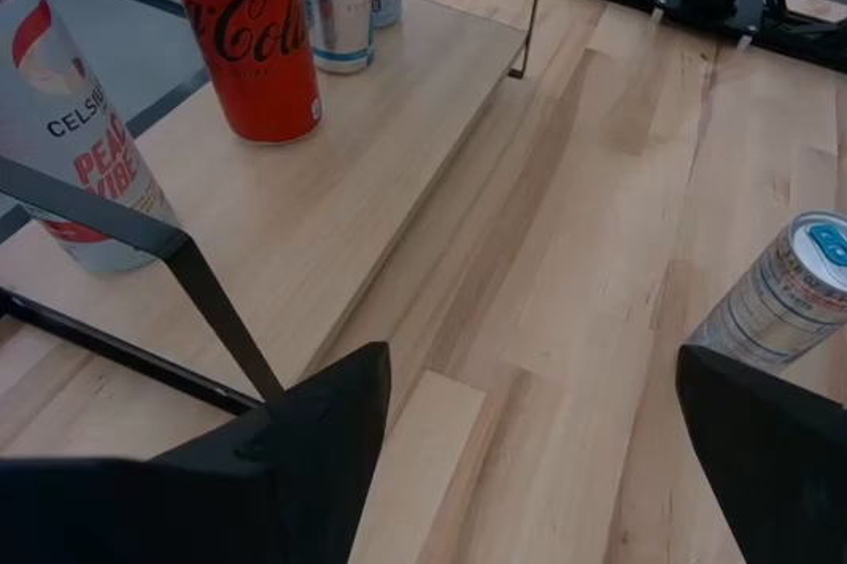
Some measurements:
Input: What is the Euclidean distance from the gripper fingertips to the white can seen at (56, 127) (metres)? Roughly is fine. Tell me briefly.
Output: Something like 0.24 m.
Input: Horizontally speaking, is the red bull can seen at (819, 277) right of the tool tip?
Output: Yes
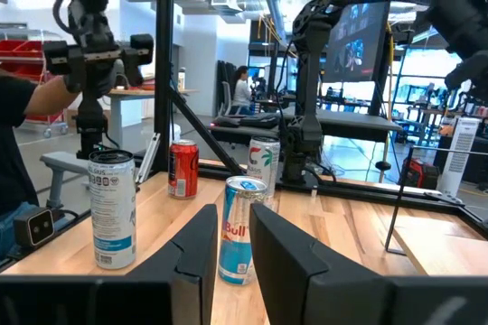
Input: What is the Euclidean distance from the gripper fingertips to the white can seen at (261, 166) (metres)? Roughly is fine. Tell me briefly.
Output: Something like 0.44 m.
